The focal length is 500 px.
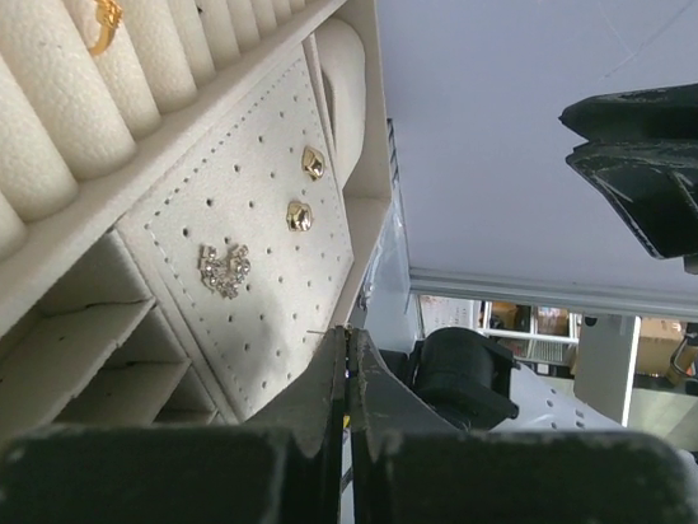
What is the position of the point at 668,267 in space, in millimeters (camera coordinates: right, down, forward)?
(442, 8, 678)

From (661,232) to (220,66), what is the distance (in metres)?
0.188

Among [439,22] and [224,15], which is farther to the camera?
[439,22]

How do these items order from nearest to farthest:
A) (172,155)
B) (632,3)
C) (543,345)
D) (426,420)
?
(426,420) → (172,155) → (632,3) → (543,345)

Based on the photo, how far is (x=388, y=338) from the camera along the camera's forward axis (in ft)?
2.175

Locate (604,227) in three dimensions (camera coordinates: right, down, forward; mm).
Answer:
(336, -46, 649)

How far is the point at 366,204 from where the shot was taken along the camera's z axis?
0.842ft

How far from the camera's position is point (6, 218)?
8.0 centimetres

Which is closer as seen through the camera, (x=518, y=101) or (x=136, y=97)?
(x=136, y=97)

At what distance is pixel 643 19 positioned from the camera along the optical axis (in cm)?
44.9

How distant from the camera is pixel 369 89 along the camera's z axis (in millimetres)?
227

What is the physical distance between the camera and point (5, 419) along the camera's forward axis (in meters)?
0.086

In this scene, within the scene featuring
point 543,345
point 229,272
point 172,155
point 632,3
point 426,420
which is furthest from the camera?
point 543,345

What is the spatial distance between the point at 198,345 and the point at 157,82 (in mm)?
61

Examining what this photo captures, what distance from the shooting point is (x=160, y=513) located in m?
0.031

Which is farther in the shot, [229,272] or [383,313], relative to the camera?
[383,313]

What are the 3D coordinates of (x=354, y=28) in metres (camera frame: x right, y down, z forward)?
(0.002, -0.098, 0.211)

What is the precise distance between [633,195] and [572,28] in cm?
34.7

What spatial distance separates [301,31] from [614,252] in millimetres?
649

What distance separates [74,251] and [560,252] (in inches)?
28.26

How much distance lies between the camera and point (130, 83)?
10.3cm

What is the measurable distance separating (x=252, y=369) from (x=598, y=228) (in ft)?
2.064

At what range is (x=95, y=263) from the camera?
0.314 ft
